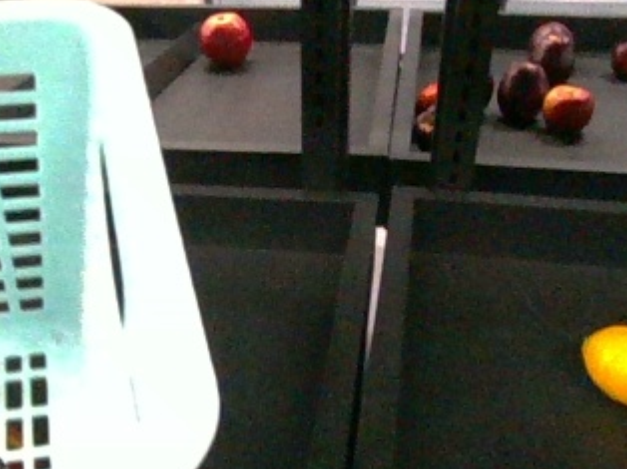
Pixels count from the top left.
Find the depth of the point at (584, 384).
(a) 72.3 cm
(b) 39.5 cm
(a)
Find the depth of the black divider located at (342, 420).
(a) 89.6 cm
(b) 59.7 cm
(b)
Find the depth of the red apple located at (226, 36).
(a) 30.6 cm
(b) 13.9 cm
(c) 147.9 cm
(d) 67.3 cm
(c)
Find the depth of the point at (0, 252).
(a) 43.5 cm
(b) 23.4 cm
(a)
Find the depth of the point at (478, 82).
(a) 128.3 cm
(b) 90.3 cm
(b)
